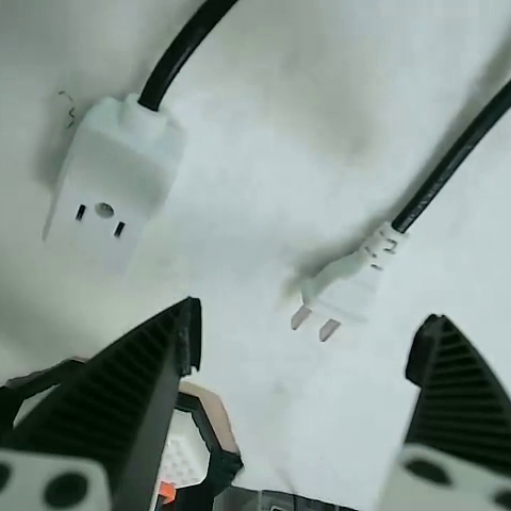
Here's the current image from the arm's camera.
[request] In this image, is the white plug near 119,170 narrower than 61 millimetres?
[reply] yes
[request] From this vantage point, how far off is the white plug near 119,170? Reply in plain English.
[reply] Maybe 126 millimetres.
